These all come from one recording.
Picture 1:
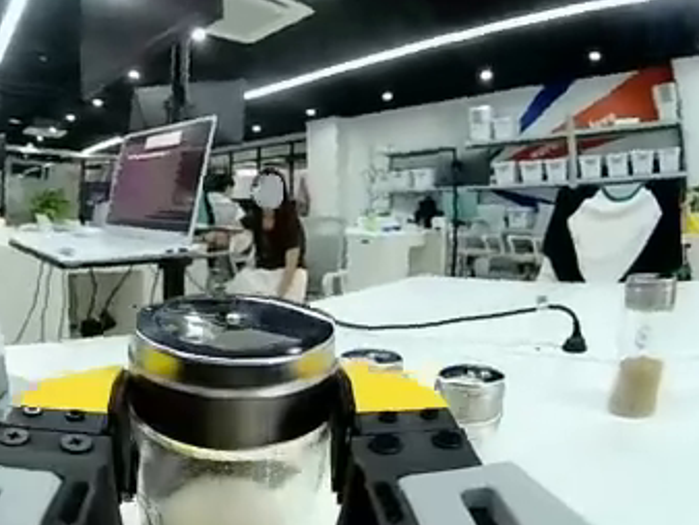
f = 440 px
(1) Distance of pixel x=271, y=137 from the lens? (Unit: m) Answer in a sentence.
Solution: Pixel x=271, y=137 sits about 6.21 meters away.
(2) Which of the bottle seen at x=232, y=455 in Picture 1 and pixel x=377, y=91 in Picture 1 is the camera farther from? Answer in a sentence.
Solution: Pixel x=377, y=91 in Picture 1 lies farther out.
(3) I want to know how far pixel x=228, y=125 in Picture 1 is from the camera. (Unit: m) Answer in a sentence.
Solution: I'd estimate 1.93 meters.
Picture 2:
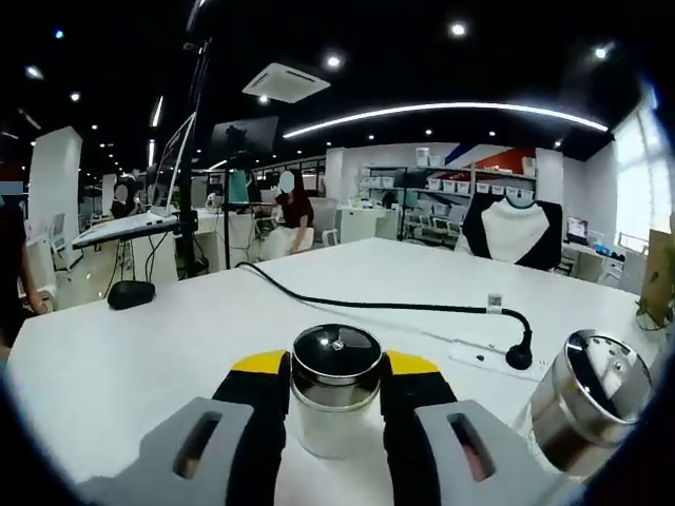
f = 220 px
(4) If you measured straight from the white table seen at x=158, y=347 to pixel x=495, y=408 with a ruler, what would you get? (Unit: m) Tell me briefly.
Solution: Approximately 0.35 meters.
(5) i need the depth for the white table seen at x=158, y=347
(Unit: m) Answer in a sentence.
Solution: The camera is 0.18 meters from the white table seen at x=158, y=347.
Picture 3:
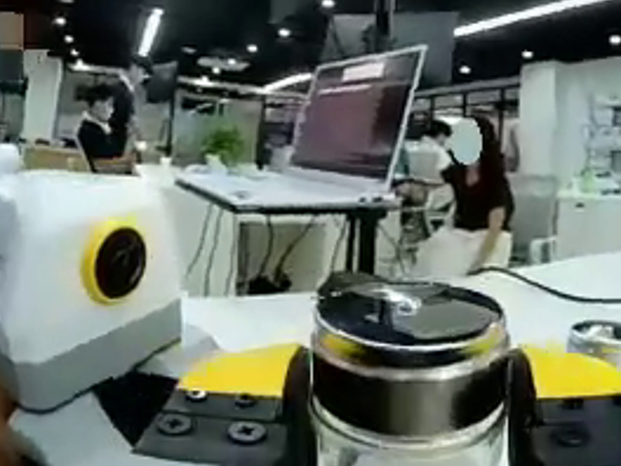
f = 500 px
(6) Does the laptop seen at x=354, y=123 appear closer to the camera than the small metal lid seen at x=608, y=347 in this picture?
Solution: No
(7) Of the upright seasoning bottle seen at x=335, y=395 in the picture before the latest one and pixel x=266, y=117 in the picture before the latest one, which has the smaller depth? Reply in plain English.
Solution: Looks like the upright seasoning bottle seen at x=335, y=395 in the picture before the latest one.
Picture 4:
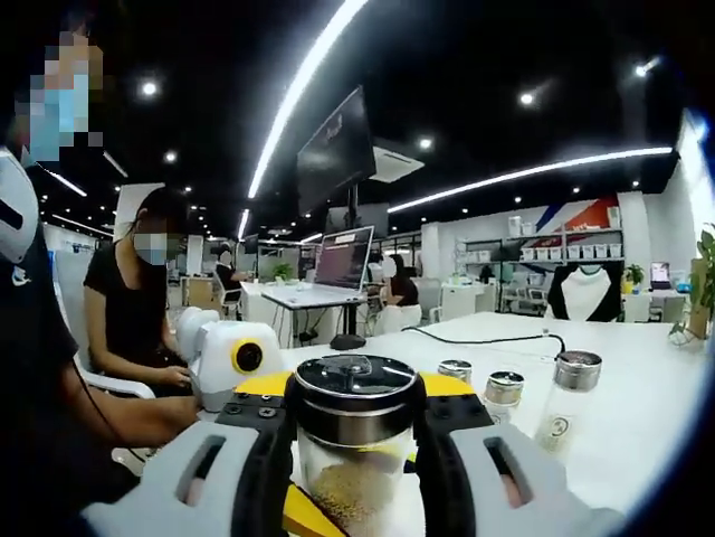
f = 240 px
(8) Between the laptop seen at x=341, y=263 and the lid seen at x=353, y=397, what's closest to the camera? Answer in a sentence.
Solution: The lid is nearer.
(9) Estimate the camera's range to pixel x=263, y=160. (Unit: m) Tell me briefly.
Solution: Somewhere near 3.01 meters.
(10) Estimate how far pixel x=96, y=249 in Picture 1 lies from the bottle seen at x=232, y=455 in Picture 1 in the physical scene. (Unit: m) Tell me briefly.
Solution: Straight line: 0.67 meters.
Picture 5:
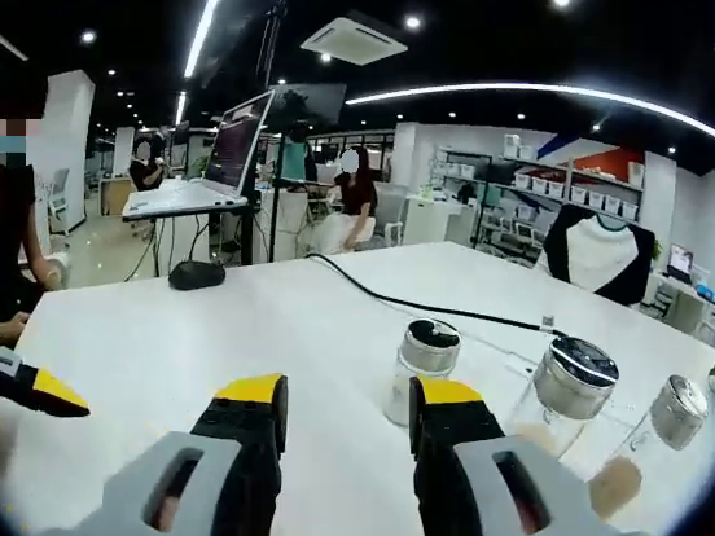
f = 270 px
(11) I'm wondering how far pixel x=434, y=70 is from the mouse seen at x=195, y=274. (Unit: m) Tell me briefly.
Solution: 4.26 meters
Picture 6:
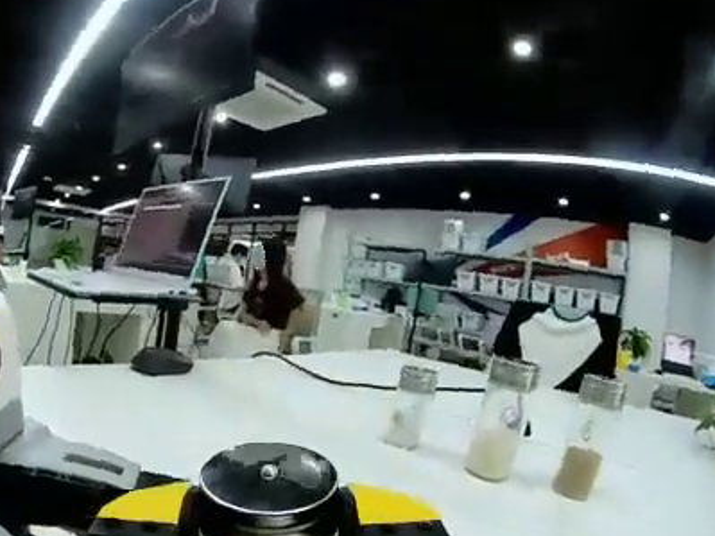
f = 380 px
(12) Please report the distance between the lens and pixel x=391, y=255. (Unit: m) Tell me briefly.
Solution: Depth: 5.75 meters.
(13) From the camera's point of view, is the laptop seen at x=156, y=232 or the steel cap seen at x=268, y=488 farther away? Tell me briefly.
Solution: Looks like the laptop.
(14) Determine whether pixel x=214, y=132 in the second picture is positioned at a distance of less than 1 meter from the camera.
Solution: No
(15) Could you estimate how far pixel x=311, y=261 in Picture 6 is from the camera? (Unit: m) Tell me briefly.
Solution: Around 5.75 meters.
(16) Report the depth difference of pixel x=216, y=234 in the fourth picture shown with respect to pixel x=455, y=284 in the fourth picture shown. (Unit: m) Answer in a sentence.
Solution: Pixel x=216, y=234 in the fourth picture shown sits 1.87 meters further back.
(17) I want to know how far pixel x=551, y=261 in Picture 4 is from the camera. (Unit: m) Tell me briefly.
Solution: Close to 3.53 meters.
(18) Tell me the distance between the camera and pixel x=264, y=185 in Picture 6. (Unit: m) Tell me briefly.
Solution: 5.74 meters or so.
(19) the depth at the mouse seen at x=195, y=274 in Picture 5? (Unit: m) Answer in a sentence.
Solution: It's about 0.38 meters away.
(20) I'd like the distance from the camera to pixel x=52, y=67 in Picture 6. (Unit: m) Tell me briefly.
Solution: 2.42 meters.
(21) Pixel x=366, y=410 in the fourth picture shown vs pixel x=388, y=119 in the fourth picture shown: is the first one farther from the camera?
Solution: No
